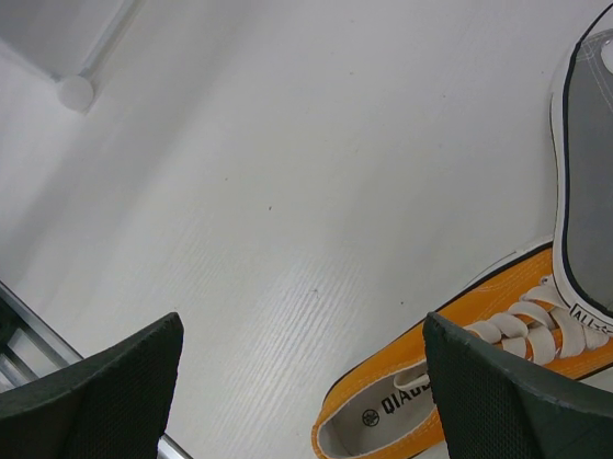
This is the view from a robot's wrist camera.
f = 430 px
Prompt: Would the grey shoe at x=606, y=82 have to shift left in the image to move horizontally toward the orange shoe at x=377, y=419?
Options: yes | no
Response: yes

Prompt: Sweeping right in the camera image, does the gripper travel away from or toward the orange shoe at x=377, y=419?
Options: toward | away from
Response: toward

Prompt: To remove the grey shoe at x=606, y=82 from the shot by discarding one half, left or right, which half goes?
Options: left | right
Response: right

